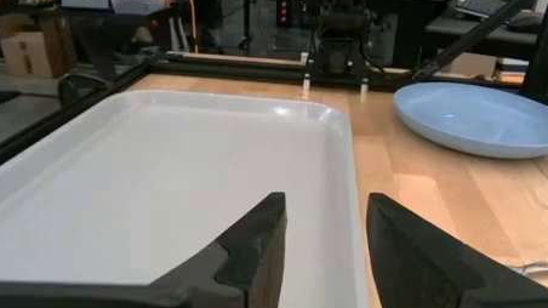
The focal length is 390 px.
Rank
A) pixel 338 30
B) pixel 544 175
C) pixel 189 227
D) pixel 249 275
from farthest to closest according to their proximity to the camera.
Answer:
pixel 338 30
pixel 544 175
pixel 189 227
pixel 249 275

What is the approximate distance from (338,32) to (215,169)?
1.259ft

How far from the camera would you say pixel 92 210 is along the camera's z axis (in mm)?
376

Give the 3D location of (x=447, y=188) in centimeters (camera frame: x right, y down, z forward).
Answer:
(19.8, 3.9, 43.9)

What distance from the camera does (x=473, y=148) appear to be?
0.495 m

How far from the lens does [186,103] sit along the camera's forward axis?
24.34 inches

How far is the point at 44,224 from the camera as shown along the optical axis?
35.5 cm

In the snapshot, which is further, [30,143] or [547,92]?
[547,92]

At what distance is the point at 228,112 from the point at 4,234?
1.122 feet

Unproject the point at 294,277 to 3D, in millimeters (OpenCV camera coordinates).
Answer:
(16, 96, 311)

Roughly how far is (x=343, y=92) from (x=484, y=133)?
0.845ft

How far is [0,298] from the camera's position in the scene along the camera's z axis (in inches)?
1.47

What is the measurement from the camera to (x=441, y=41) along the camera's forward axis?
111.3 centimetres

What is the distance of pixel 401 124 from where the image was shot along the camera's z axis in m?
0.609

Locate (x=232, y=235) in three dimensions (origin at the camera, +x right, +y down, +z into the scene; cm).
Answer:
(-0.8, 1.6, 7.8)

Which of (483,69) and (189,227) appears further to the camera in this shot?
(483,69)

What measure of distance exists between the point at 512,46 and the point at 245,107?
835 mm

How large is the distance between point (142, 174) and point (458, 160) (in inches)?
15.44

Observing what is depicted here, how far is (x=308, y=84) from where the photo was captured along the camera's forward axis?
747 millimetres

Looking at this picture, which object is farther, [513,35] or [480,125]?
[513,35]

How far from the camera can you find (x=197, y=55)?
2.908 ft

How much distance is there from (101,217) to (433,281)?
0.355 meters

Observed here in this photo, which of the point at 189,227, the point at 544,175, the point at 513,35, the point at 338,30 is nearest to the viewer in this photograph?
the point at 189,227
